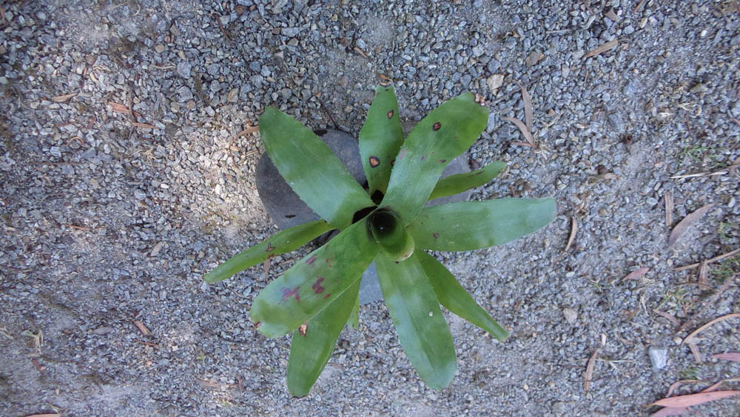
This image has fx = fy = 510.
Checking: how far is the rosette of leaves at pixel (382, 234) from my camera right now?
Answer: ~702 mm
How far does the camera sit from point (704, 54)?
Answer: ~1034 mm
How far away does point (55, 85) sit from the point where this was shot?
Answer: ~1020 mm
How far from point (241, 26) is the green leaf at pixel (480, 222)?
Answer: ~659 mm
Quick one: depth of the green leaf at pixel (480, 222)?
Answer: ~677 mm
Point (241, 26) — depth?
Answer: ~1021 mm
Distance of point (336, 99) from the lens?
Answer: ~1051 mm
